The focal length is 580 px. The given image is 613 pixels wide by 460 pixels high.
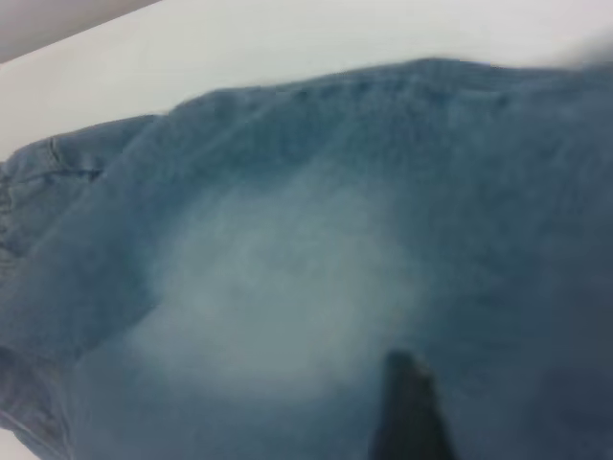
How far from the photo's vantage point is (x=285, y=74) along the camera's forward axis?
37.3 cm

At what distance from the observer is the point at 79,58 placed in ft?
1.92

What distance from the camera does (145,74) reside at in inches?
19.30

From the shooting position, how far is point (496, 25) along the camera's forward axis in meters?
0.29

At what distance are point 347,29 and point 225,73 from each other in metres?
0.11

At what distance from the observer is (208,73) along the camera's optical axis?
1.413ft

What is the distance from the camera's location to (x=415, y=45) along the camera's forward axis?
0.31m

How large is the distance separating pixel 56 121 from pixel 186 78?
0.663ft

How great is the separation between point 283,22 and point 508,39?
161 millimetres

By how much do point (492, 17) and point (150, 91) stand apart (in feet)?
0.94

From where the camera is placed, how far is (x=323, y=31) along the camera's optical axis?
360 mm

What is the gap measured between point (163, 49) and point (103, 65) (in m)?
0.09

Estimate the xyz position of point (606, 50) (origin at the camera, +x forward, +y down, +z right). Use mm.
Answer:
(245, -77, 127)

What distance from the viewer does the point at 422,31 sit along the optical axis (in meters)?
0.31

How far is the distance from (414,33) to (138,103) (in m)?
0.26

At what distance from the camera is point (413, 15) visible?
31.8cm

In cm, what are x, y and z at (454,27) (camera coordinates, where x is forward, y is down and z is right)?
(30.1, -10.6, 7.8)

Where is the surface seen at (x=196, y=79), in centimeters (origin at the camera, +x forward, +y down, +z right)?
(43.8, -11.7, -7.8)
